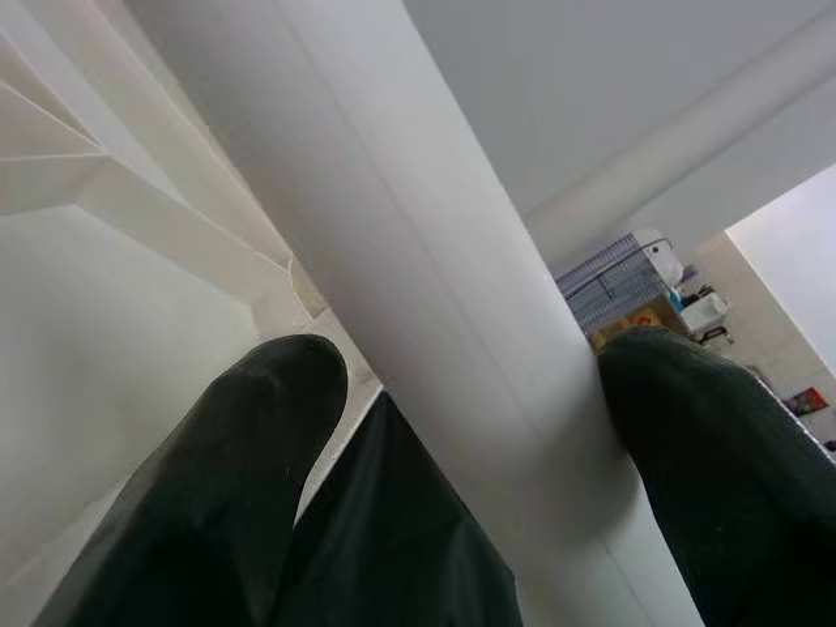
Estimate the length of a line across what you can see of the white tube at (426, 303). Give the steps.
True span: about 3.1 cm
Edges: (360, 348), (528, 236)
Span in the image = sqrt((528 - 360)^2 + (348 - 236)^2) = 202 px
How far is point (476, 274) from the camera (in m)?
0.075
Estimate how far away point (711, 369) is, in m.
0.071
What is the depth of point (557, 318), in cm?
8.3
